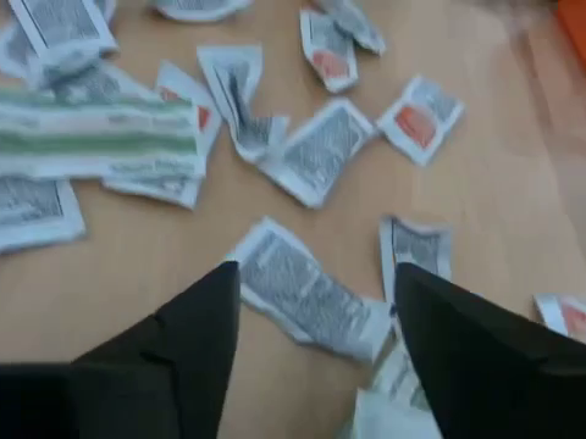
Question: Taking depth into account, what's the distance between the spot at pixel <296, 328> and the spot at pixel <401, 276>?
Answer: 2.0 inches

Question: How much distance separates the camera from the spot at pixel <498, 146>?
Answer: 9.2 inches

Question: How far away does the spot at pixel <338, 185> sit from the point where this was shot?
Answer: 6.9 inches

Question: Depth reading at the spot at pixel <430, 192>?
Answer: 7.6 inches

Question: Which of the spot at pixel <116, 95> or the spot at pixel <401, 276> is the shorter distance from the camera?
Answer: the spot at pixel <401, 276>

